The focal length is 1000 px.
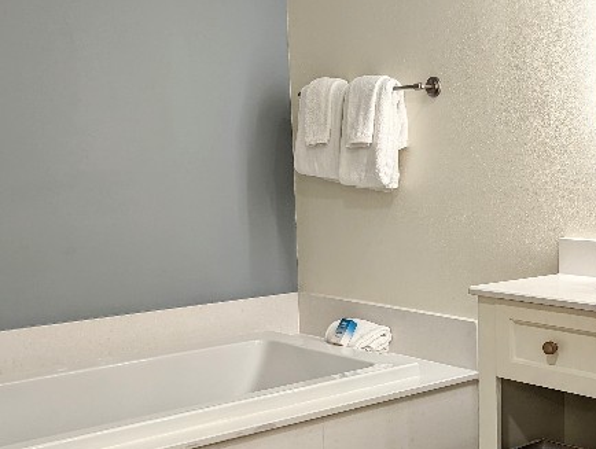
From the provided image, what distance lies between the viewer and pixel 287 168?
12.3 feet

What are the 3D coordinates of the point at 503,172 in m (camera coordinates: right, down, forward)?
(0.60, -0.15, 2.88)

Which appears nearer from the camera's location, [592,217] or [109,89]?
[592,217]

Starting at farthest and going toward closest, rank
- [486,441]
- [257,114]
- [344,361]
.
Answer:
[257,114]
[344,361]
[486,441]

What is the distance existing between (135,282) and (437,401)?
113cm

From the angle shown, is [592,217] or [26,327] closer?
[592,217]

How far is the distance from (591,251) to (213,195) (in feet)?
4.77

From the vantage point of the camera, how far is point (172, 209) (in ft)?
11.4

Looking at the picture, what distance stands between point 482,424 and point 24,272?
4.96 feet

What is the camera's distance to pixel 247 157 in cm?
363

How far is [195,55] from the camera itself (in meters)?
3.48

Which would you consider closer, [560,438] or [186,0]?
[560,438]

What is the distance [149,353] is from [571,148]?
5.10ft

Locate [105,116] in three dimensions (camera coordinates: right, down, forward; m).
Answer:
(-0.61, -0.34, 3.31)

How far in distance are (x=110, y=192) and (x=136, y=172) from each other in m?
0.11

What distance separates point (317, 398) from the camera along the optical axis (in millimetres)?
2680

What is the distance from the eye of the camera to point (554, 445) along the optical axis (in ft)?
8.40

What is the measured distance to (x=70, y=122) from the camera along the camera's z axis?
3249 millimetres

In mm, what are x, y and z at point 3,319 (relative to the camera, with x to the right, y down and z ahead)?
(-877, 289, 3137)

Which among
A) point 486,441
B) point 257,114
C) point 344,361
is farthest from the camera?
point 257,114

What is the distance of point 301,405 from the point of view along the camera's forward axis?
2.63 m

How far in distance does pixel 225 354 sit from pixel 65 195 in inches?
28.6

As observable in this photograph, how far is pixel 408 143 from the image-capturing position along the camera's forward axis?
321 centimetres
